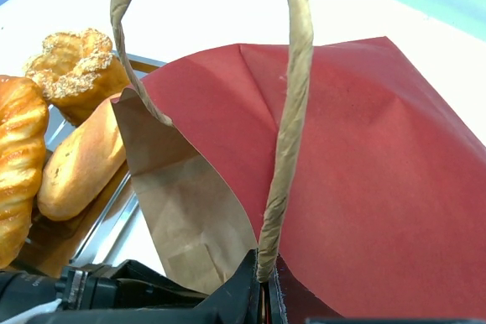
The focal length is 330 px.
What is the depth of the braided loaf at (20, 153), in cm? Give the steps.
Actual span ≈ 20.3 cm
Edges: (20, 77), (20, 249)
Apparent span = 249 − 77 = 172 px
Distance = focal length × actual span ÷ apparent span = 330 × 20.3 ÷ 172 = 38.9 cm
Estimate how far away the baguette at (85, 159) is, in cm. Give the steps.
Actual span ≈ 7.1 cm
Edges: (65, 139), (108, 181)
Apparent span = √((108 − 65)² + (181 − 139)²) = 60 px
Distance = focal length × actual span ÷ apparent span = 330 × 7.1 ÷ 60 = 39.0 cm
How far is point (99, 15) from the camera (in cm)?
57.7
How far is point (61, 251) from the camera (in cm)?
40.1
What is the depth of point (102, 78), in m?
0.426
